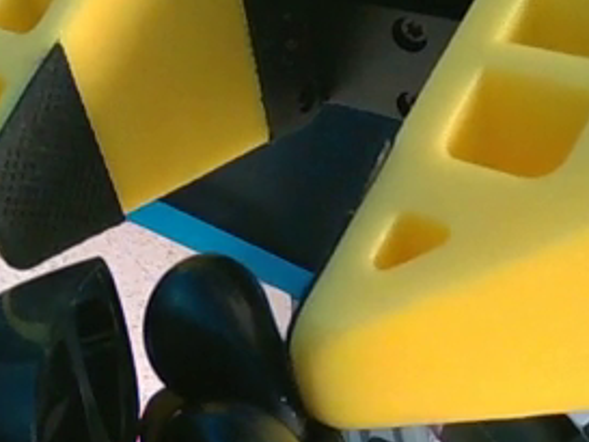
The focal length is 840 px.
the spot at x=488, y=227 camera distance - 3 inches.
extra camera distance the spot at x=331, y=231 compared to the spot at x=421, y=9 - 24 inches.
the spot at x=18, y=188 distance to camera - 4 inches.
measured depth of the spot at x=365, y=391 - 3 inches.
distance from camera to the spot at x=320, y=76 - 6 inches.
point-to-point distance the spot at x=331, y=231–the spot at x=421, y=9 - 24 inches.
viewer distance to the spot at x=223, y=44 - 5 inches.
